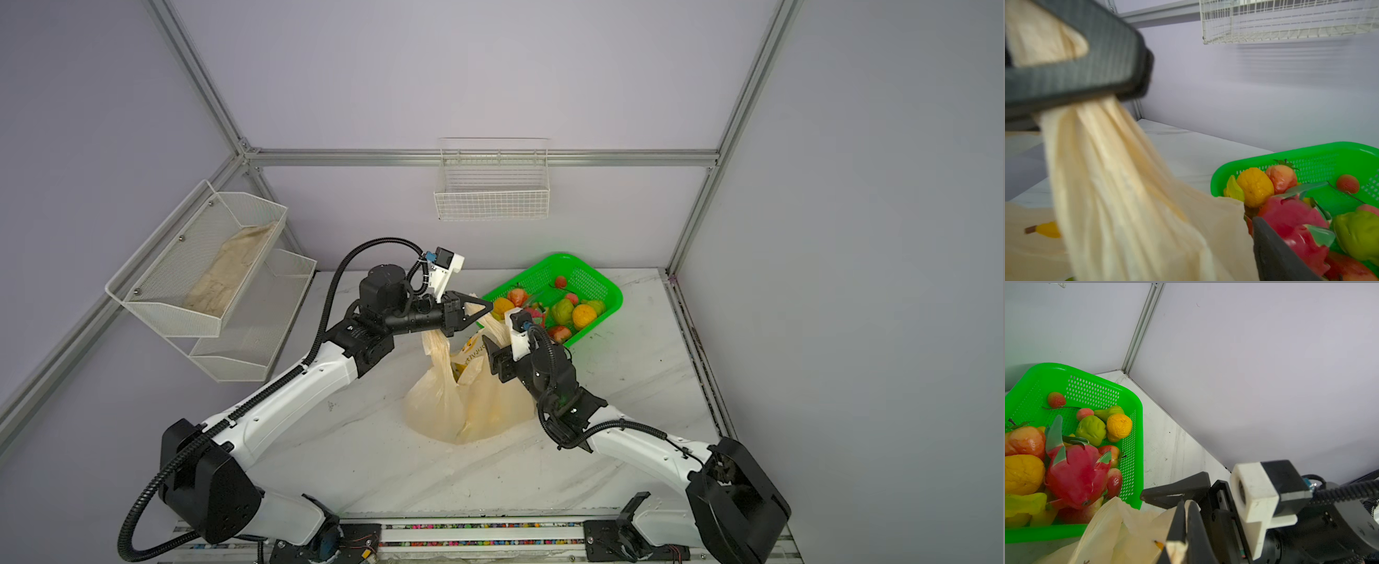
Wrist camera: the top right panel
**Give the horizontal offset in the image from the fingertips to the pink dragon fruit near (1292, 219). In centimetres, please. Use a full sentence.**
The arm's lateral step to align the jaws with the pink dragon fruit near (1292, 219) is 12.7 cm right.

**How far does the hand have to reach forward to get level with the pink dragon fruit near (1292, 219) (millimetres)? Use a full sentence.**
For the fingertips to be even with the pink dragon fruit near (1292, 219), the arm must advance 74 mm.

